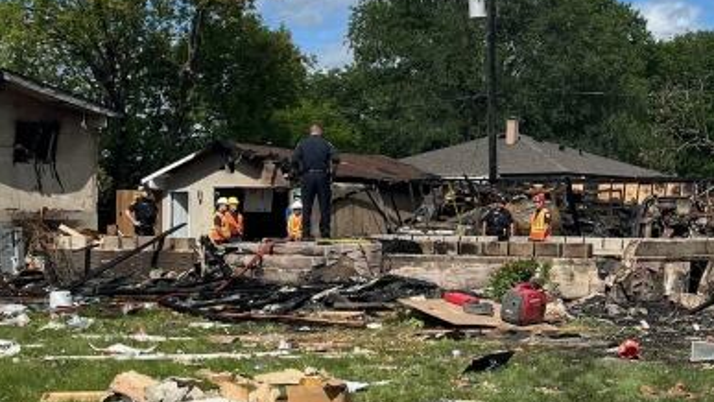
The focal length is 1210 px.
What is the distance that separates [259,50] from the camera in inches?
2118

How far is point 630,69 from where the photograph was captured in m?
68.8

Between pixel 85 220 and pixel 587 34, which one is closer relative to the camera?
pixel 85 220

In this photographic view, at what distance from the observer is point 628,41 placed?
73088mm

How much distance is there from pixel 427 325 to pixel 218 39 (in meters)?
39.6

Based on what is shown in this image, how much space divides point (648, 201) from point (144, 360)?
1376 cm

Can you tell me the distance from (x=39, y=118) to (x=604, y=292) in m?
15.6

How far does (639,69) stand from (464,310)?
60.3 metres

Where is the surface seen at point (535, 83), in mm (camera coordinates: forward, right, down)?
(64204, 9130, -6008)

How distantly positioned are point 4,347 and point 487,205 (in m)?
15.3

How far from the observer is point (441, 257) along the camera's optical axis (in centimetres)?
1846

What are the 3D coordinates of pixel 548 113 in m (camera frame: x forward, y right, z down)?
(64.50, 9.84, -4.50)

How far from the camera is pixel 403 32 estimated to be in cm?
6968

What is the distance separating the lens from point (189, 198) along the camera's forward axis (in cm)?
3589

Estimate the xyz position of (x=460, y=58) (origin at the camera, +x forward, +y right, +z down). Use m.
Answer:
(65.70, 5.40, -7.57)

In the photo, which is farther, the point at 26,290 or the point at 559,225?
the point at 559,225

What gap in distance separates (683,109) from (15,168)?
14.8 m

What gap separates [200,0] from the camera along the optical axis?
50.2 m

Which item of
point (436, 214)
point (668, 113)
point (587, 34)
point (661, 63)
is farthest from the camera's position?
point (661, 63)

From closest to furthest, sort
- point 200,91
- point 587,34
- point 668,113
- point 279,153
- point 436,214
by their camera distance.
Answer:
1. point 668,113
2. point 436,214
3. point 279,153
4. point 200,91
5. point 587,34

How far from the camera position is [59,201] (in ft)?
94.3

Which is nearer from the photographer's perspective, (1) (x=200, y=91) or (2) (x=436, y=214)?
(2) (x=436, y=214)

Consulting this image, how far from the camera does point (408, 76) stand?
68.8m
